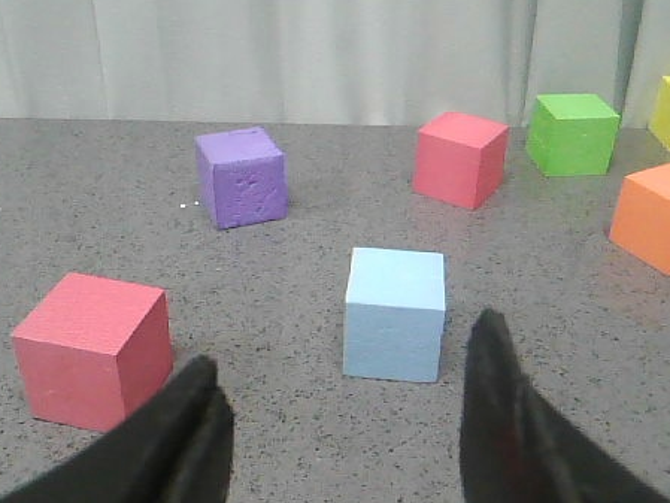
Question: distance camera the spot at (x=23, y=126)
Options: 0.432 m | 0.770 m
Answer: 0.770 m

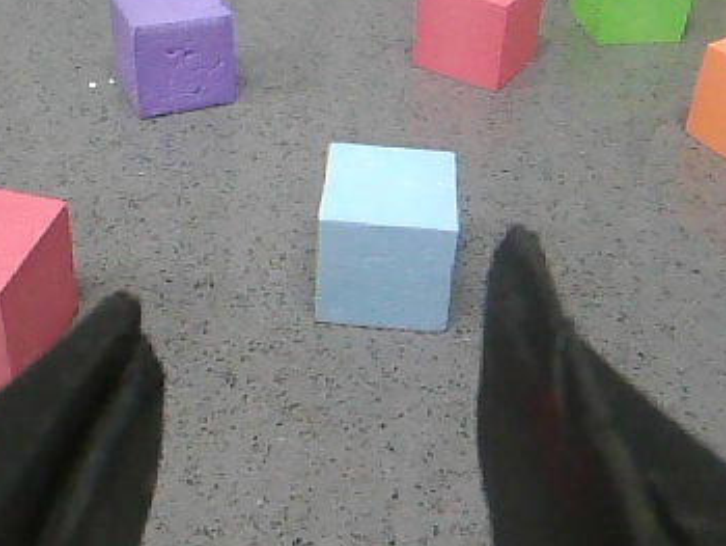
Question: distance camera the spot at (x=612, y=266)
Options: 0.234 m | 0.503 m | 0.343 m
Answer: 0.503 m

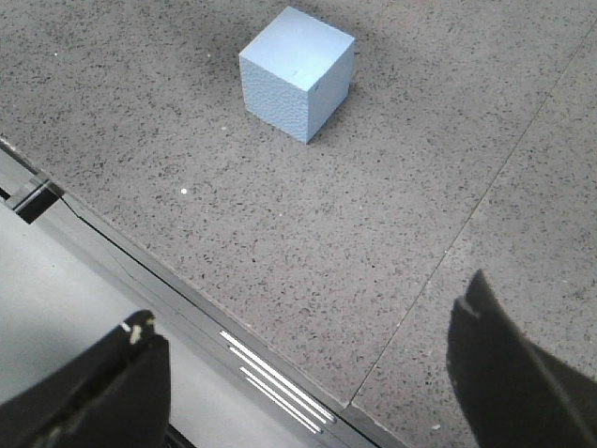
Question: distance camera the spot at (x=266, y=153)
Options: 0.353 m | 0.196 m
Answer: 0.353 m

